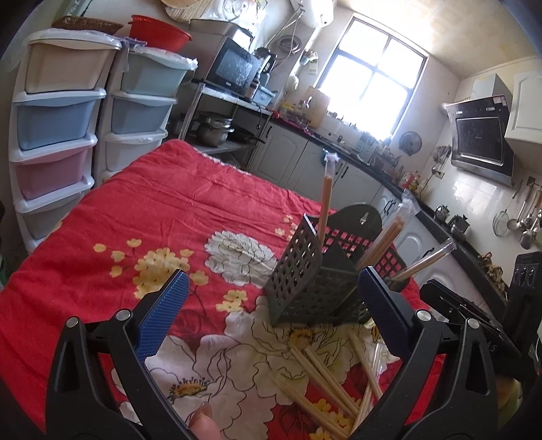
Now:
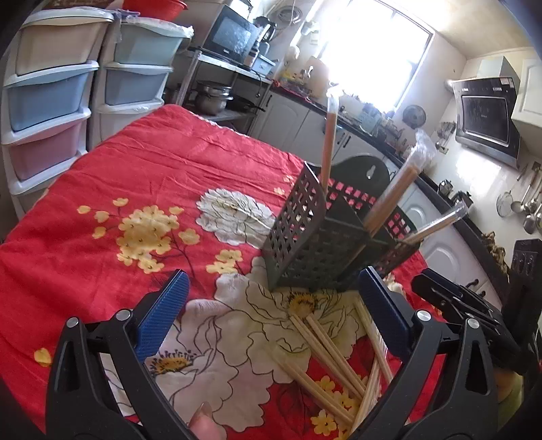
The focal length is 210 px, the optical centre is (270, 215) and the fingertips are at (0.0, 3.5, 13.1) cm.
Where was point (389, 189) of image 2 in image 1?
[379, 237]
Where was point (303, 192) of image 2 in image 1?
[302, 241]
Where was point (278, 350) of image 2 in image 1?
[280, 377]
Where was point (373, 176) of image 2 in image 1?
[366, 221]
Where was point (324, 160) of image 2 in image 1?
[321, 212]
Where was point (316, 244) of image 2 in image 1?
[313, 287]
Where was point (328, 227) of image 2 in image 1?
[324, 274]
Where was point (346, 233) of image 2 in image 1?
[340, 278]
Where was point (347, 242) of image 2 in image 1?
[341, 285]
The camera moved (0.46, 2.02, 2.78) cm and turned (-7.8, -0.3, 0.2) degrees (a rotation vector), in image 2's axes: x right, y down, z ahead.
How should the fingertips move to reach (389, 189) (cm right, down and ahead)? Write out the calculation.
In image 1: (379, 237)
Lens distortion: too large to triangulate
Estimated depth ~ 15.3 cm
Right of the camera ~ 9.8 cm
Down from the camera ~ -2.2 cm
Offset = (right, down, depth) - fingertips = (9.8, -2.2, 15.3) - (0.0, 3.5, 13.1) = (9.8, -5.7, 2.2) cm
Would the fingertips close on that exact spot? no
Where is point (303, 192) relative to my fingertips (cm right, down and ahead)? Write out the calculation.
In image 1: (302, 241)
Lens distortion: too large to triangulate
Estimated depth ~ 19.8 cm
Right of the camera = (x - centre x) * depth / focal length = (303 - 270) * 19.8 / 210 = 3.1 cm
Down from the camera = (y - centre y) * depth / focal length = (192 - 215) * 19.8 / 210 = -2.2 cm
Offset = (right, down, depth) - fingertips = (3.1, -2.2, 19.8) - (0.0, 3.5, 13.1) = (3.1, -5.7, 6.7) cm
Would the fingertips close on that exact spot? no
